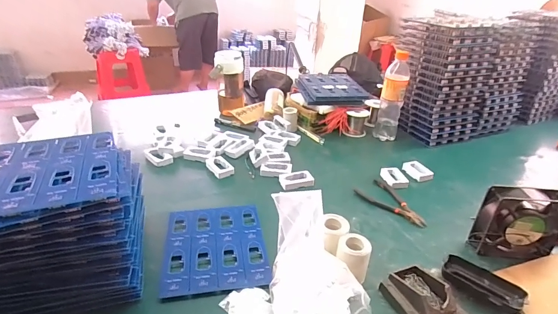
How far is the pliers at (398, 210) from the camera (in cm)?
70.8
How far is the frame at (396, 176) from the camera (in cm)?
78.7
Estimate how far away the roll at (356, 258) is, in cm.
52.8
